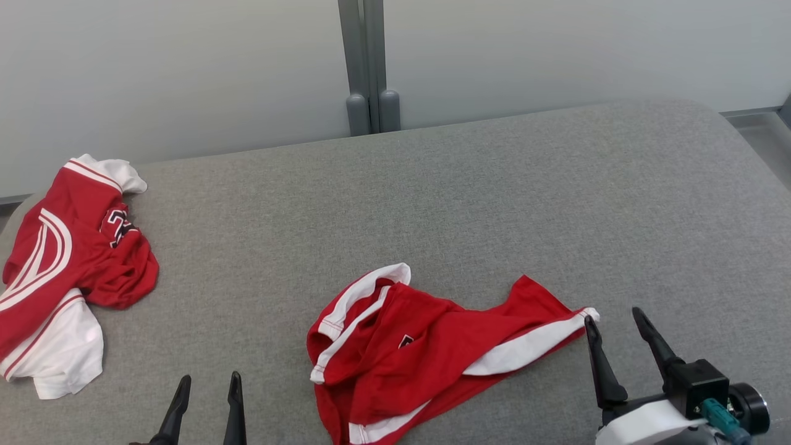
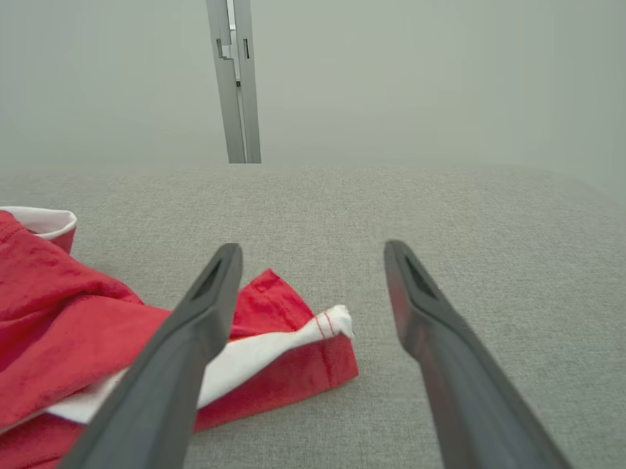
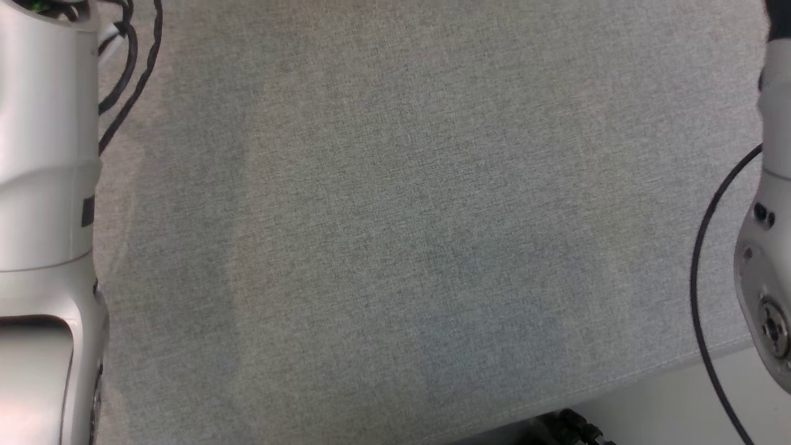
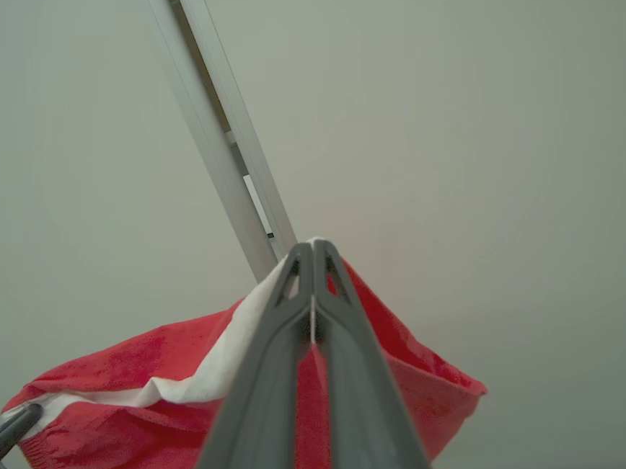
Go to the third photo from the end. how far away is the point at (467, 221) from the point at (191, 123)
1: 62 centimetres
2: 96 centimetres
1

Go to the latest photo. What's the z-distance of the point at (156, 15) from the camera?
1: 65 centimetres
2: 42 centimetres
2

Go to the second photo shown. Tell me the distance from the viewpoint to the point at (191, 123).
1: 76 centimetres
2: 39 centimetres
1

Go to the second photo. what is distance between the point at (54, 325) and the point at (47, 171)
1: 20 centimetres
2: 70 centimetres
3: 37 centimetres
3

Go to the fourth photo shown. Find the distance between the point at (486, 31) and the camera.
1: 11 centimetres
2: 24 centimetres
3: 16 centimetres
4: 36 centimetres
4

